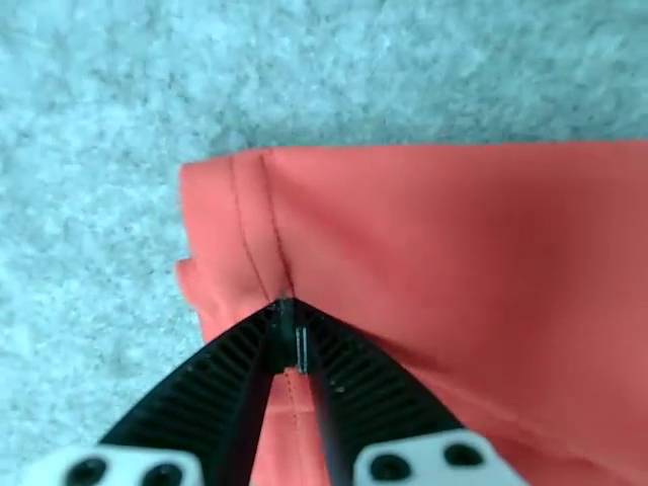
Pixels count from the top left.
Measure the straight-line distance from point (562,61) to point (118,323). Report lengths in inches. Answer: Approximately 5.0 inches.
need distance point (78,167) to point (348,286)
Report lengths in inches. Answer: Approximately 2.8 inches.
So how far away from us is point (59,109) in this picture (inches)? Answer: Approximately 4.1 inches.
please estimate depth for point (118,323)
Report lengths in inches. Answer: Approximately 5.0 inches.
